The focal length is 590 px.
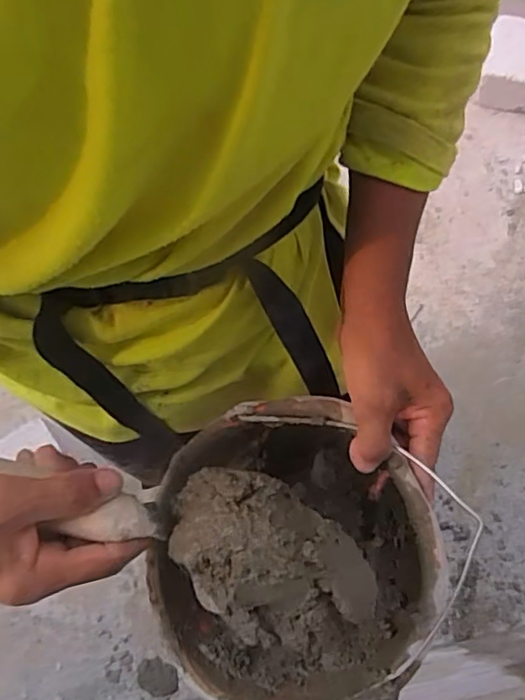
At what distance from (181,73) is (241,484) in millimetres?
214

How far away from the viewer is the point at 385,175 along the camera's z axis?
376mm

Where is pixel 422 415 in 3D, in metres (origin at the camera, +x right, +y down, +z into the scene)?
(0.107, 0.044, 0.380)

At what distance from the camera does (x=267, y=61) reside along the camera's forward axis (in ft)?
0.73

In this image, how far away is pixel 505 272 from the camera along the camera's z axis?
1.39 meters

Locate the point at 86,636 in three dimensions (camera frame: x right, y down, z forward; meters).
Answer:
(-0.345, 0.577, 1.201)

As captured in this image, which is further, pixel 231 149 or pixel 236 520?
pixel 236 520

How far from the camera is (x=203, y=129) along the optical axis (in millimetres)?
241

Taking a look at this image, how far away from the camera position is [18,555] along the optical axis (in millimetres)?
327

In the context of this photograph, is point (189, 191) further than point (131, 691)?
No

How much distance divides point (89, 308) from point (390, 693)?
12.08 inches

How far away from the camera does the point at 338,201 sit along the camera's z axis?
0.47 metres

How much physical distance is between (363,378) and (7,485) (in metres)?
0.21

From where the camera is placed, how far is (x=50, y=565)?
0.33 meters

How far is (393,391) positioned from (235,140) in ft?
0.61

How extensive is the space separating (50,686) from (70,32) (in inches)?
50.25

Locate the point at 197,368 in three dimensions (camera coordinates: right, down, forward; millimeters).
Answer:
(-42, 15, 424)

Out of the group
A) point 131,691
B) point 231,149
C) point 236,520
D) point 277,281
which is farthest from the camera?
point 131,691

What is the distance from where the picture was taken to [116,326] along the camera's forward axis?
38.9cm

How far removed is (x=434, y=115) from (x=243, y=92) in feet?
0.59

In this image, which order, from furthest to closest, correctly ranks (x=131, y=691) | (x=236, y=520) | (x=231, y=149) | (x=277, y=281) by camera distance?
(x=131, y=691) > (x=277, y=281) > (x=236, y=520) > (x=231, y=149)

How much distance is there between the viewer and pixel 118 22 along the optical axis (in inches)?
7.82
